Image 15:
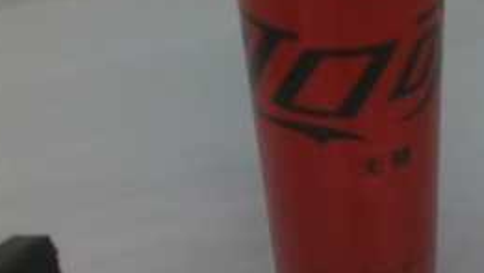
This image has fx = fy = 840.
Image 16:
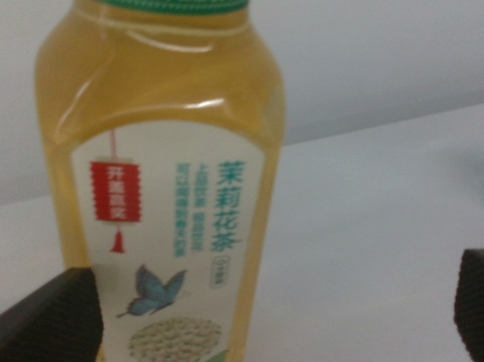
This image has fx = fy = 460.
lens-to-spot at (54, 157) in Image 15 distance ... 37.6cm
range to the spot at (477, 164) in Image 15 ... 34.1cm
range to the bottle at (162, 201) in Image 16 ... 11.2cm
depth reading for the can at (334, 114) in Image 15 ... 22.0cm
